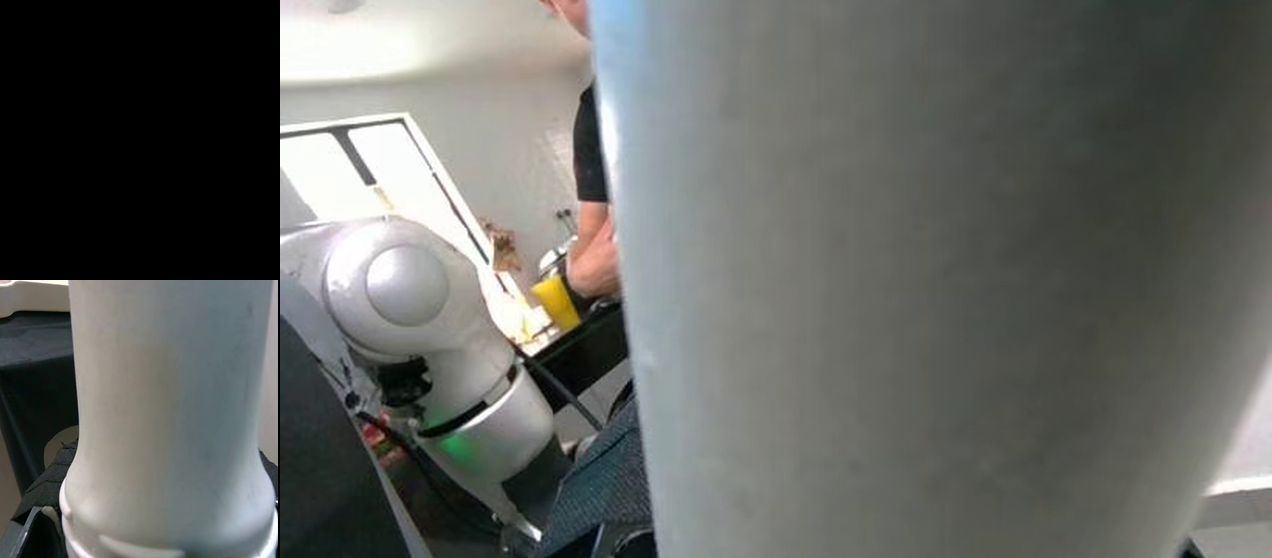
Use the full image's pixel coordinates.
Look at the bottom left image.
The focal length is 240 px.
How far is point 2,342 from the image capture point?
9.59 inches

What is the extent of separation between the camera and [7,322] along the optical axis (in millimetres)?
274

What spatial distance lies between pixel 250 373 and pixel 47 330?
0.29 m

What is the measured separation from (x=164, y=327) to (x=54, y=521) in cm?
5.5

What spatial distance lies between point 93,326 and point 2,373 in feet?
0.66

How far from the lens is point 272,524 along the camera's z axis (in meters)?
0.06

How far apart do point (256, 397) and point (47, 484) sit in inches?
2.46

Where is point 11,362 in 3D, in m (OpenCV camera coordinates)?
(-0.124, -0.055, 0.226)

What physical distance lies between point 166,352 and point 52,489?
0.157 ft

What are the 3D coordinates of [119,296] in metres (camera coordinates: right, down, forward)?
(-0.004, -0.026, 0.049)

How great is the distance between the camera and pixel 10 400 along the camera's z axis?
0.23 metres

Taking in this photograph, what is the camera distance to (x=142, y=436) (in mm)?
55

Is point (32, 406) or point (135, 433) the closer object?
point (135, 433)

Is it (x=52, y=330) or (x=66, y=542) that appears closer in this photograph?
(x=66, y=542)

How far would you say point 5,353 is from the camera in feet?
0.76

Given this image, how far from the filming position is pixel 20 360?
0.23 m

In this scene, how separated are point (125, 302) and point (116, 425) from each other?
27mm

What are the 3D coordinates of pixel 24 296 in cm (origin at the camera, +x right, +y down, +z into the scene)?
(-14.3, -15.3, 29.0)

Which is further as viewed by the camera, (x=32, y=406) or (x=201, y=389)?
(x=32, y=406)

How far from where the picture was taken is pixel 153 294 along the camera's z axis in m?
0.05

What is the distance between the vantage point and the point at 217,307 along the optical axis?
0.157 ft
